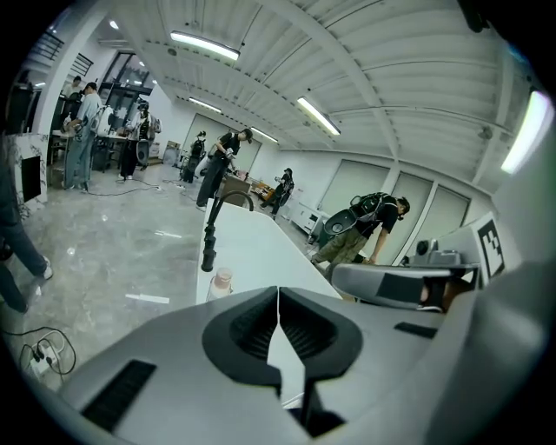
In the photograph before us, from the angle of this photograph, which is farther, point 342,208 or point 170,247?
point 342,208

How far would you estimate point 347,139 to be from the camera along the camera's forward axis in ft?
9.976

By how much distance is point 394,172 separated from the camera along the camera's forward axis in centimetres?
246.3

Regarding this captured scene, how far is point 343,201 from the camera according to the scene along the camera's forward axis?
3.518m

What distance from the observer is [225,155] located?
2083mm

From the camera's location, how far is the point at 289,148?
547.9 centimetres

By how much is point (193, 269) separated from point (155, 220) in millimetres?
976

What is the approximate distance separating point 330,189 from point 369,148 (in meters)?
1.628

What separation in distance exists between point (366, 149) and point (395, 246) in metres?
2.558

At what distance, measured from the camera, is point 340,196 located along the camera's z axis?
11.848 ft

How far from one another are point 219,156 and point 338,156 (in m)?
3.567

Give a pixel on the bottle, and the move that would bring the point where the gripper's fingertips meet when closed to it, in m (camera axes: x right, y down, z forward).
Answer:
[223,282], offset (-0.110, 0.063, 0.117)

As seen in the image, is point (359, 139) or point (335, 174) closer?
point (359, 139)

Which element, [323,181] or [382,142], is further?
[323,181]

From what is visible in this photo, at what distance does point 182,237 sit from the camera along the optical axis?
139.3 cm

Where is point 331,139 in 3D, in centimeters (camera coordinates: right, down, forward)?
(163.1, -250.2, 342.6)

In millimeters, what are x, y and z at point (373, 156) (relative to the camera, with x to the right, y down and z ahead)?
(2605, -1779, 2895)

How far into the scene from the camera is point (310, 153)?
15.323 ft
